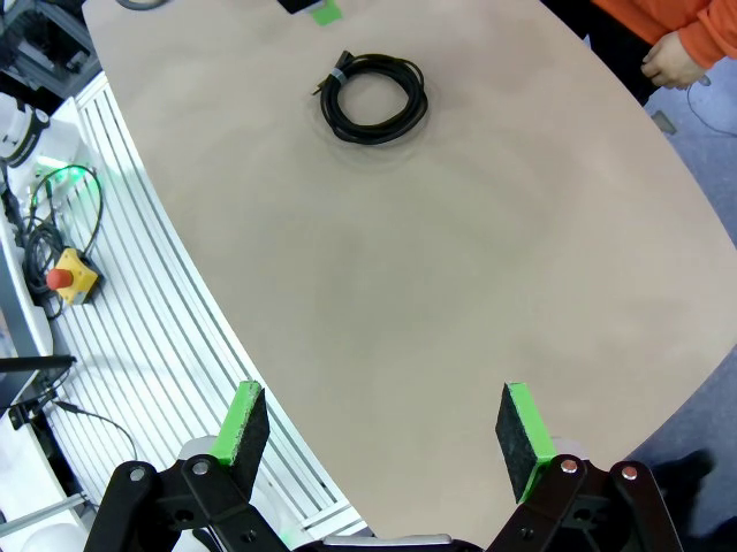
Camera distance of the red button @ [68, 280]? (in inches)

23.6 inches

From the surface at [337, 30], how far is the red button @ [68, 280]? (in inches)

23.6 inches

distance from camera to the surface at [494, 166]? (in inches)

17.9 inches

Find the distance between the surface at [274, 523] and the camera. (in inches)

22.7 inches

What's the 3D distance the surface at [494, 166] to the surface at [107, 199]? (in inches)

27.1 inches

i need the depth for the surface at [355, 68]
(in inches)

18.7 inches

How far off is the surface at [337, 30] from whoever took this picture? (in inches)

19.5 inches

